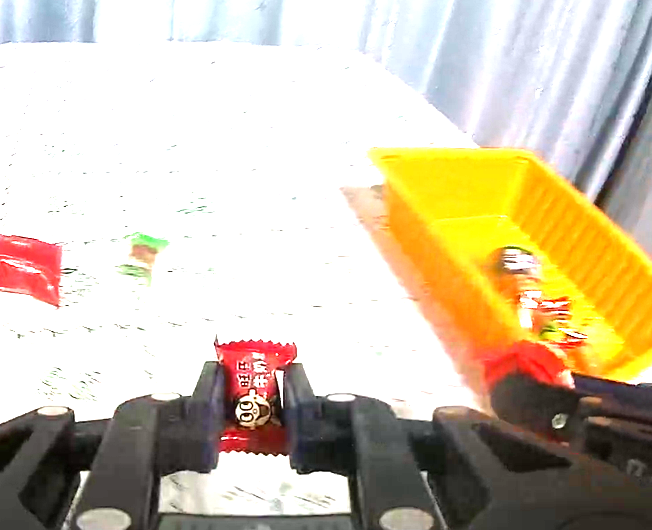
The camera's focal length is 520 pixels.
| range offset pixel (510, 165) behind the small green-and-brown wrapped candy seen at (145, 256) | 16.1 centimetres |
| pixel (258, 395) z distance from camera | 13.7 centimetres |
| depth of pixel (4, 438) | 7.7 centimetres |
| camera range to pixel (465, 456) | 8.1 centimetres |
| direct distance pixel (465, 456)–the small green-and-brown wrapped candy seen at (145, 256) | 30.3 centimetres |
